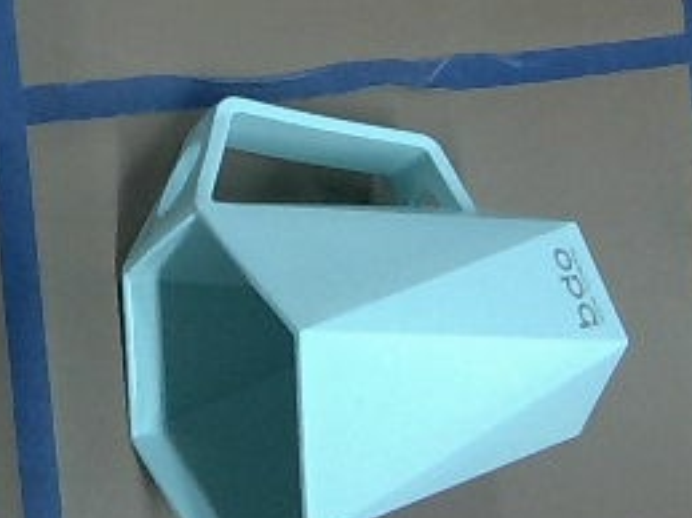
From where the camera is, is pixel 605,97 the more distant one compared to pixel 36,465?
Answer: Yes
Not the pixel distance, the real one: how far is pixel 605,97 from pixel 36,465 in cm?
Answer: 21.4 cm
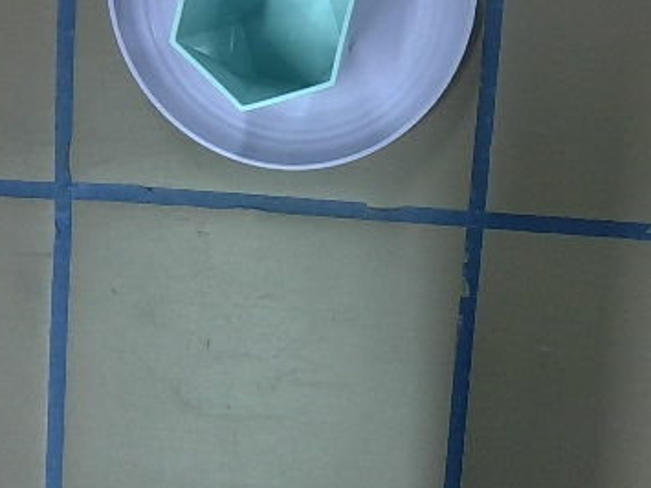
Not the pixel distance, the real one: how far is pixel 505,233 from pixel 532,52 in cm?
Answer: 10.6 cm
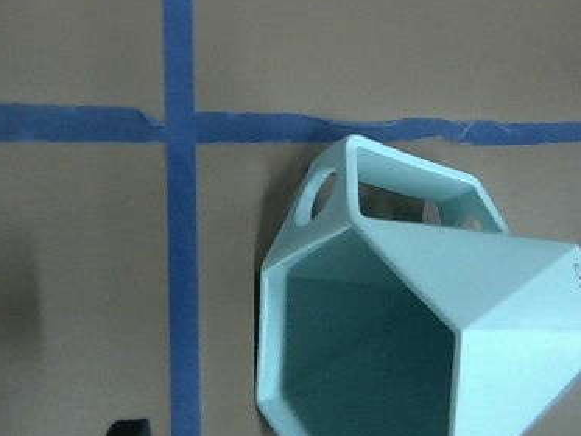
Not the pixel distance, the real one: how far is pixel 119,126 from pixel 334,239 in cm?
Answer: 6.8 cm
